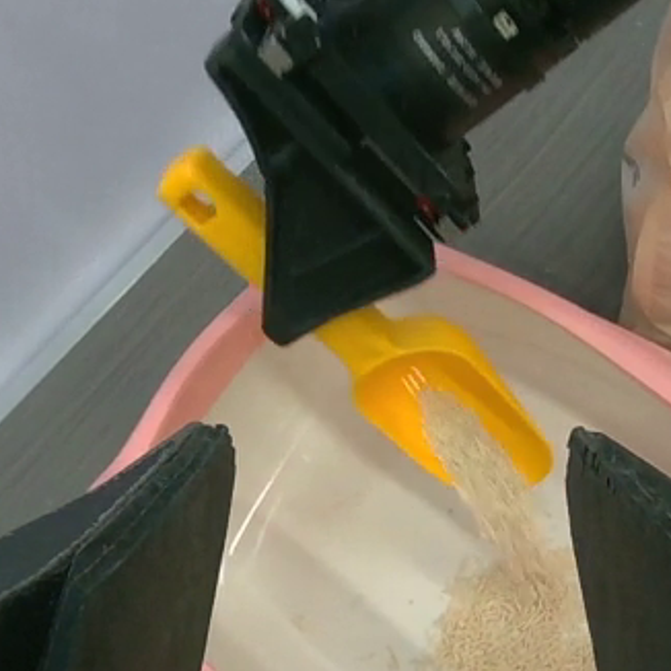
From the camera's view, which side of the handle at (215, 202) should I push, left or right, to slide it toward the yellow scoop at (398, 357)? left
To shift the view from the handle at (215, 202) toward the yellow scoop at (398, 357), should the camera pan right or left? right
If the photo is rotated 90 degrees clockwise, which ends up farther right: the handle at (215, 202) or the yellow scoop at (398, 357)? the handle
If the image is read out row by row starting from the top, is the yellow scoop at (398, 357) reached after the handle at (215, 202)? yes
